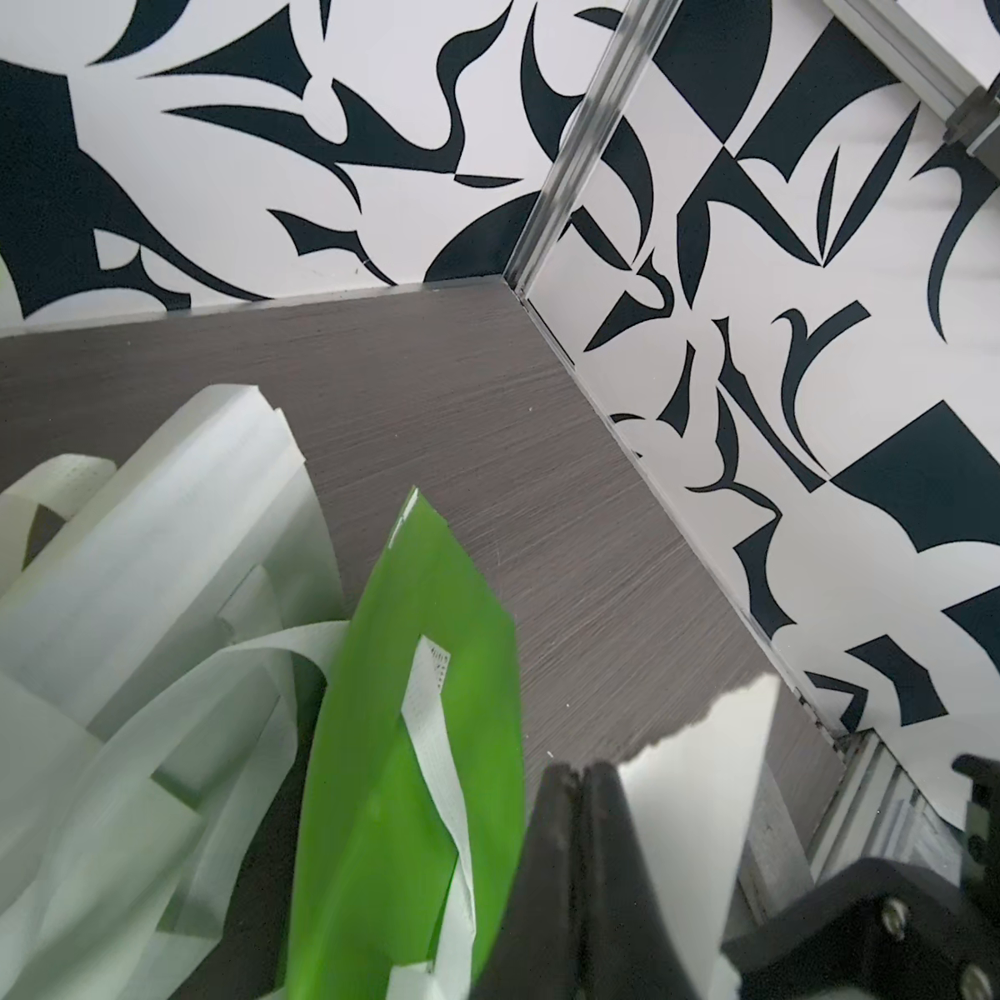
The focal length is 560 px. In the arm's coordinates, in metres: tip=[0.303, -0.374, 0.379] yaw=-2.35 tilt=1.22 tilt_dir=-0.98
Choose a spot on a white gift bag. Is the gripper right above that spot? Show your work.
White gift bag: at (17, 848)
Going straight down, the gripper lands at: (370, 890)
Error right in the picture: about -0.095 m
Error up in the picture: about 0.002 m
Picture right, in the arm's axes = (cos(yaw), sin(yaw)) = (cos(-2.35), sin(-2.35)) = (-0.703, -0.711)
Picture up, in the arm's axes = (-sin(yaw), cos(yaw)) = (0.711, -0.703)
Move = error right * picture right + error up * picture up = -0.095 * (-0.703, -0.711) + 0.002 * (0.711, -0.703) = (0.068, 0.066) m
New position = tip + move = (0.303, -0.374) + (0.068, 0.066) = (0.371, -0.308) m
Length of the move = sqrt(0.068^2 + 0.066^2) = 0.095 m
Lined up (within 0.02 m)? 0.095 >= 0.02, so no
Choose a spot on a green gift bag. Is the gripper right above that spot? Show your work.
Green gift bag: at (412, 821)
Going straight down, the gripper lands at: (370, 890)
Error right in the picture: about 0.016 m
Error up in the picture: about 0.024 m
Picture right, in the arm's axes = (cos(yaw), sin(yaw)) = (cos(-2.35), sin(-2.35)) = (-0.703, -0.711)
Picture up, in the arm's axes = (-sin(yaw), cos(yaw)) = (0.711, -0.703)
Move = error right * picture right + error up * picture up = 0.016 * (-0.703, -0.711) + 0.024 * (0.711, -0.703) = (0.006, -0.028) m
New position = tip + move = (0.303, -0.374) + (0.006, -0.028) = (0.309, -0.402) m
Length of the move = sqrt(0.006^2 + (-0.028)^2) = 0.029 m
Lined up (within 0.02 m)? 0.029 >= 0.02, so no
